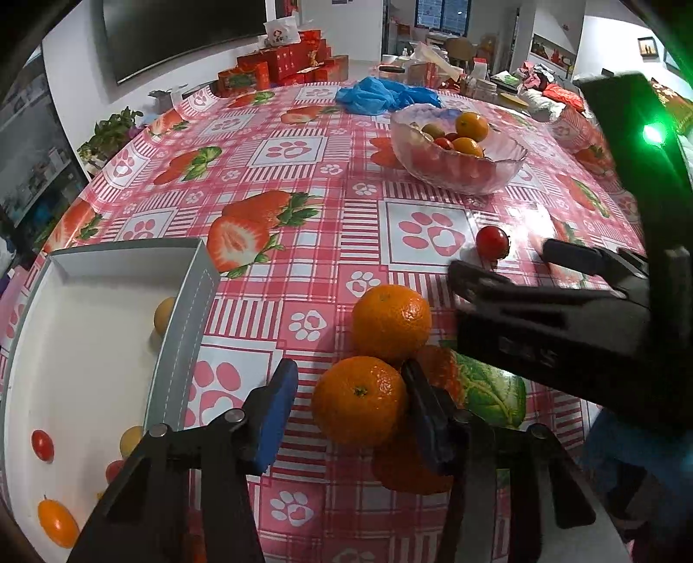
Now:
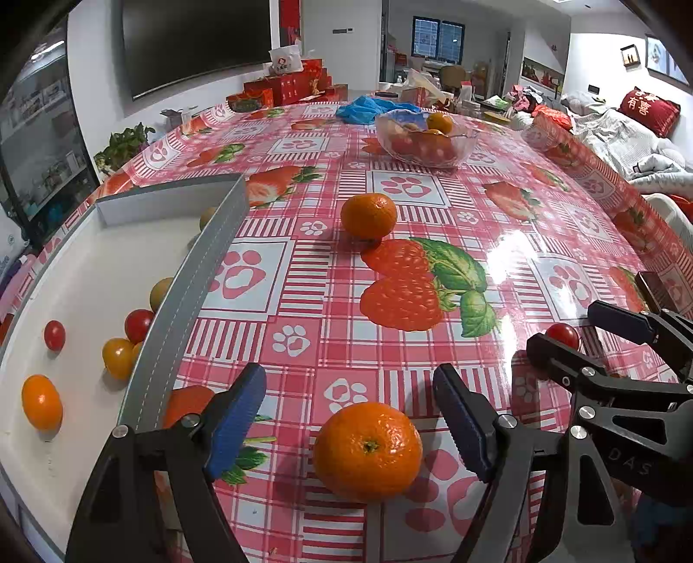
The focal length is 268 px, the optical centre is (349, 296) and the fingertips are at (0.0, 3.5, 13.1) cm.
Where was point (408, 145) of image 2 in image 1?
[434, 162]
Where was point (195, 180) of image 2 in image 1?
[144, 239]
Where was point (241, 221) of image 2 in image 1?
[211, 303]
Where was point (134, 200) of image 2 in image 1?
[87, 256]
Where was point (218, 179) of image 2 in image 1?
[173, 240]
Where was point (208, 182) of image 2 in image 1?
[161, 245]
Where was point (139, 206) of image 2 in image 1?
[96, 262]
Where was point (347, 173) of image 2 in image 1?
[352, 205]
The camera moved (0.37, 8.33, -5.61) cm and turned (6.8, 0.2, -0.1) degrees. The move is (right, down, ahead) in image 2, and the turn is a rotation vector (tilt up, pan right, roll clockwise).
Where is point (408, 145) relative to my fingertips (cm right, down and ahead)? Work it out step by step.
Same point in image 1: (434, 162)
Lens distortion: too large to triangulate
Depth by eye ≈ 24.8 cm
Right of the camera ≈ 6.3 cm
Down from the camera ≈ -16.1 cm
From the fingertips = (right, down, depth) - fingertips = (6.3, -16.1, 24.8) - (0.0, 3.5, 13.1) = (6.3, -19.6, 11.7) cm
Would closing now pinch that exact spot? no
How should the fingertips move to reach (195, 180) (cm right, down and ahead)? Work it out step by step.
Same point in image 1: (144, 239)
Lens distortion: too large to triangulate
Depth by eye ≈ 19.0 cm
Right of the camera ≈ -13.5 cm
Down from the camera ≈ -10.2 cm
From the fingertips = (right, down, depth) - fingertips = (-13.5, -10.2, 19.0) - (0.0, 3.5, 13.1) = (-13.5, -13.7, 5.9) cm
Would closing now pinch that exact spot? no
